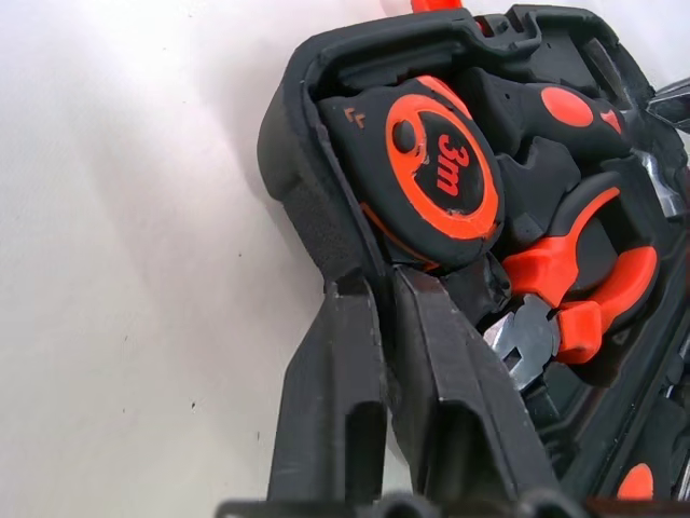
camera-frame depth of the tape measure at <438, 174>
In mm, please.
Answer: Approximately 110 mm.
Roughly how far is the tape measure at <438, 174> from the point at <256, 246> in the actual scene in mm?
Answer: Approximately 52 mm.
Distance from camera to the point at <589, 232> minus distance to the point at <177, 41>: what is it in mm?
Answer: Approximately 31 mm.
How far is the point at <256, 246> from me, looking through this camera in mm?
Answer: Approximately 116 mm.
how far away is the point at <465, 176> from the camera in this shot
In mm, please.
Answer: Approximately 116 mm.
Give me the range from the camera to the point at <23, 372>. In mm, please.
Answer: Approximately 86 mm.
